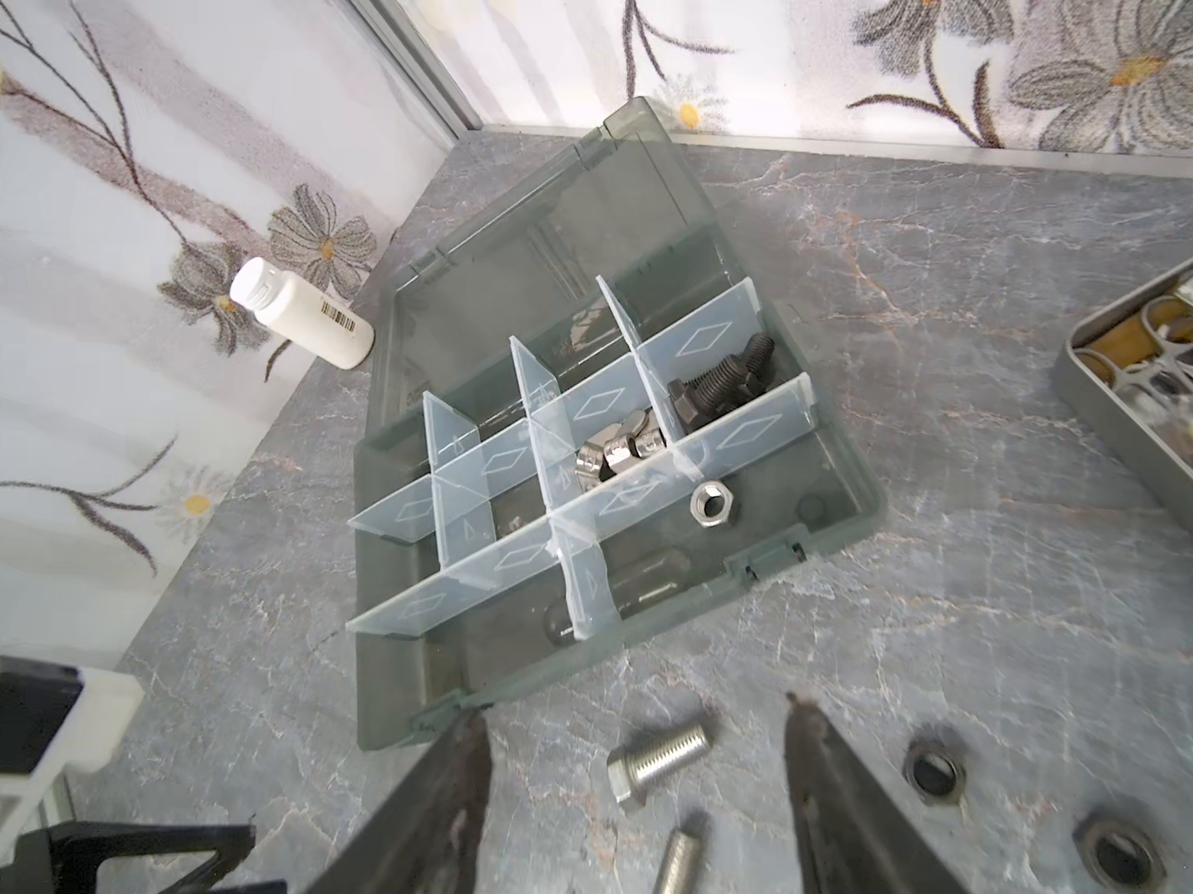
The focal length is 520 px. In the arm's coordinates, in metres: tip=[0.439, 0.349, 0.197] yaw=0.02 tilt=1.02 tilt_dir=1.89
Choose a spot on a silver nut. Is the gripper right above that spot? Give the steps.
Silver nut: at (714, 495)
Spot straight below the gripper: (800, 731)
Error right in the image ≈ -0.028 m
Error up in the image ≈ 0.111 m
Image right, in the arm's axes = (cos(yaw), sin(yaw)) = (cos(0.02), sin(0.02)) = (1.000, 0.020)
Image up, in the arm's axes = (-sin(yaw), cos(yaw)) = (-0.020, 1.000)
Move = error right × image right + error up × image up = -0.028 × (1.000, 0.020) + 0.111 × (-0.020, 1.000) = (-0.030, 0.110) m
Target = tip + move = (0.439, 0.349) + (-0.030, 0.110) = (0.409, 0.459) m
Length of the move = √((-0.030)² + 0.110²) = 0.114 m
Lined up (within 0.02 m)? 0.114 ≥ 0.02, so no
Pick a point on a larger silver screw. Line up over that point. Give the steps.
Larger silver screw: at (638, 767)
Spot straight below the gripper: (800, 731)
Error right in the image ≈ -0.075 m
Error up in the image ≈ -0.013 m
Image right, in the arm's axes = (cos(yaw), sin(yaw)) = (cos(0.02), sin(0.02)) = (1.000, 0.020)
Image up, in the arm's axes = (-sin(yaw), cos(yaw)) = (-0.020, 1.000)
Move = error right × image right + error up × image up = -0.075 × (1.000, 0.020) + (-0.013) × (-0.020, 1.000) = (-0.075, -0.014) m
Target = tip + move = (0.439, 0.349) + (-0.075, -0.014) = (0.364, 0.335) m
Length of the move = √((-0.075)² + (-0.014)²) = 0.076 m
Lined up already (within 0.02 m)? 0.076 ≥ 0.02, so no
